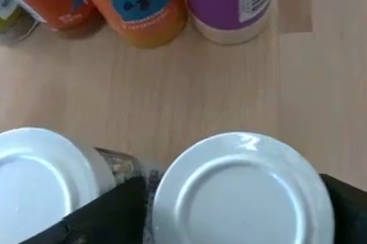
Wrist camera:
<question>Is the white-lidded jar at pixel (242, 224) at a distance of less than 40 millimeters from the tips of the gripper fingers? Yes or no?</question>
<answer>yes</answer>
